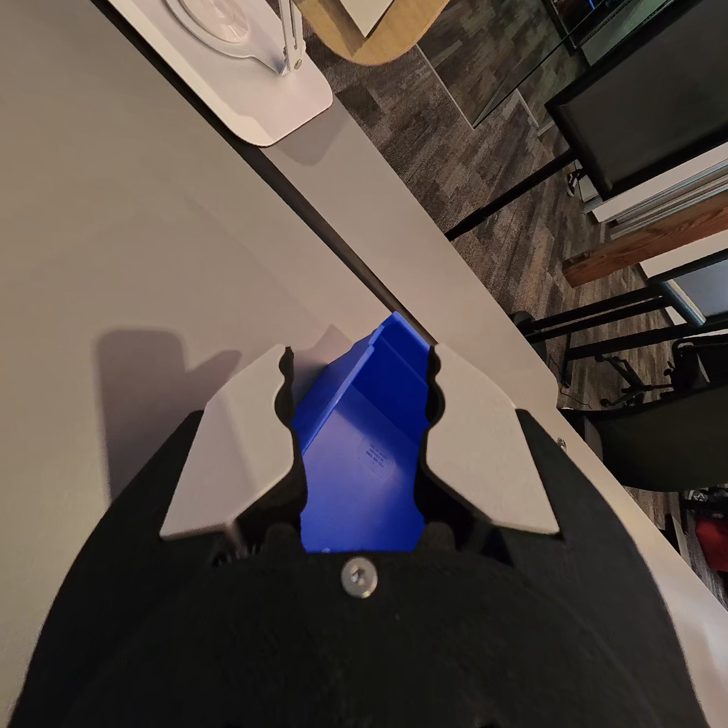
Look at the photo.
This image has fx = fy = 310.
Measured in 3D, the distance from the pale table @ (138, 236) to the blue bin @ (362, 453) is 24.9 centimeters.
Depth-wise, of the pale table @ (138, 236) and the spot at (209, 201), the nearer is the pale table @ (138, 236).
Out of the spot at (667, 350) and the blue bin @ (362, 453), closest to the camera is the blue bin @ (362, 453).
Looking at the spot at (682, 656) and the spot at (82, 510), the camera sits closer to the spot at (682, 656).
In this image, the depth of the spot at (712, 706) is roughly 71.1 centimeters.
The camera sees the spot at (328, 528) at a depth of 25.7 centimeters.
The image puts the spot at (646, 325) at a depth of 372.4 centimeters.
